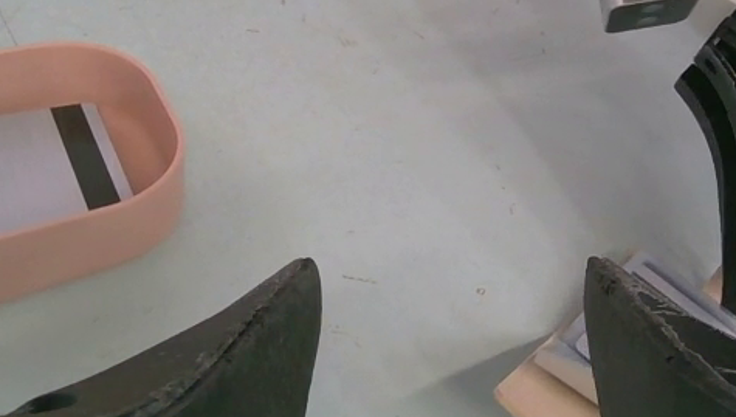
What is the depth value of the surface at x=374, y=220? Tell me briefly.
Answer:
From the lens, the surface at x=374, y=220 is about 13.0in away.
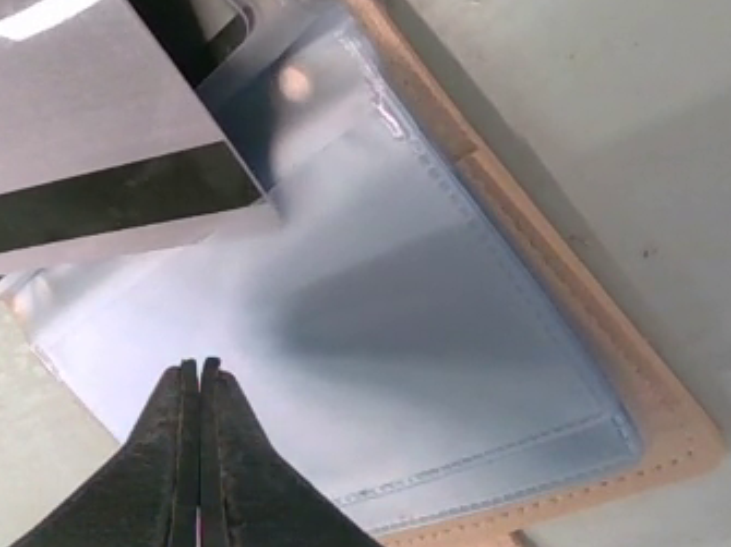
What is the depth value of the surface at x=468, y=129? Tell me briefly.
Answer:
From the lens, the surface at x=468, y=129 is about 5.0in away.
